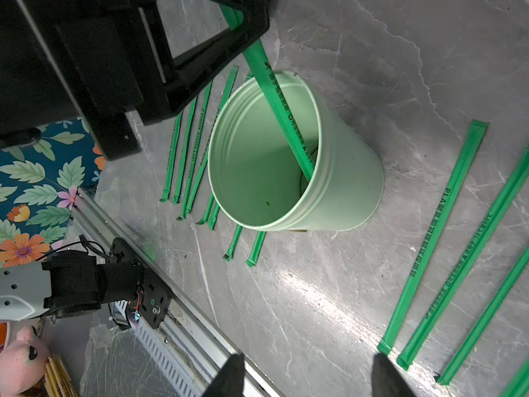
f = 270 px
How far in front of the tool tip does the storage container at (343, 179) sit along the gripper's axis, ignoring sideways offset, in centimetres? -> approximately 13.3 centimetres
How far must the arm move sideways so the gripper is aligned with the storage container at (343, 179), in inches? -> right by 1.3 inches
